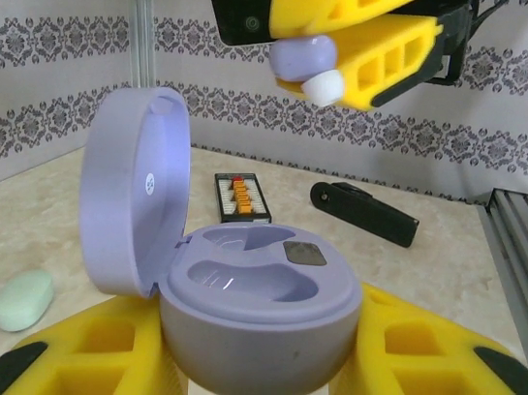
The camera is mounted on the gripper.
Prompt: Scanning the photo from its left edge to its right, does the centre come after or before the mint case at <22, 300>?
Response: after

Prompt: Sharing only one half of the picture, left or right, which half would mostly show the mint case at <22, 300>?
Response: left

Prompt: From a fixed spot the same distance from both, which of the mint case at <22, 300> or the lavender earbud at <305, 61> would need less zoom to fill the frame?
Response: the mint case

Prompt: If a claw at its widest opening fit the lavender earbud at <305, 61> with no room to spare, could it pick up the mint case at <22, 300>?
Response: no

